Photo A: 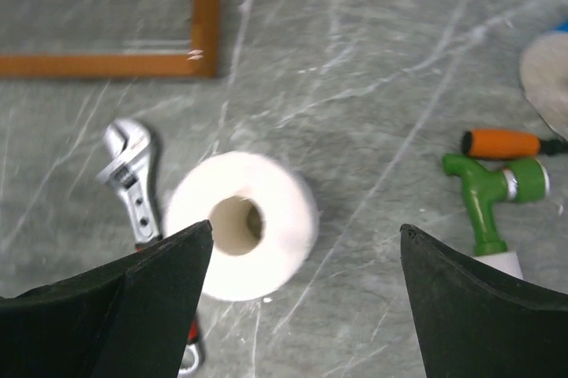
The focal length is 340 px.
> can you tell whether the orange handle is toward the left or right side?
right
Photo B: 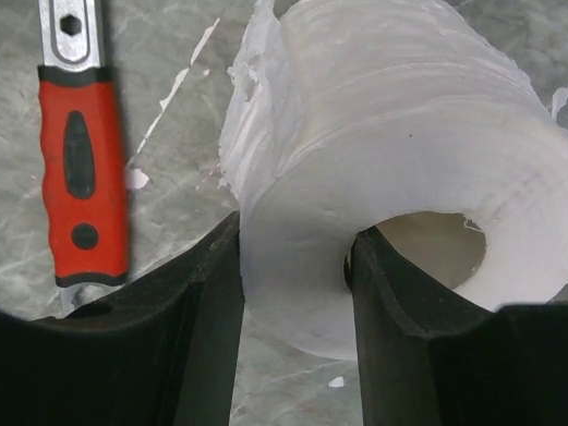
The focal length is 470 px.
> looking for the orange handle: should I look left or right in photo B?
left
